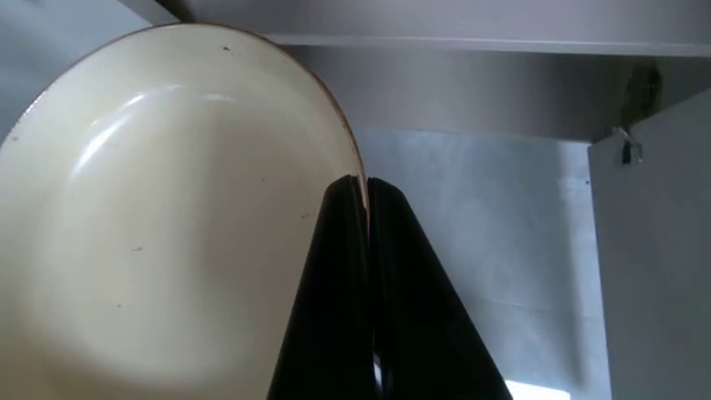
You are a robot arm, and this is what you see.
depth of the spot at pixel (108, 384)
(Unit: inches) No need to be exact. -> ~6 inches.
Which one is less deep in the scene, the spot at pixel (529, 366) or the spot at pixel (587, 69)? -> The spot at pixel (587, 69).
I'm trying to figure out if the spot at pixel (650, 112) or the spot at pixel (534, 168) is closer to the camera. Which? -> The spot at pixel (650, 112).
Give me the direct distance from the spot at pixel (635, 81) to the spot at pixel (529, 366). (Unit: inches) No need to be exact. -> ~17 inches.
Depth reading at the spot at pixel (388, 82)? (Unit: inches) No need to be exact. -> ~25 inches.
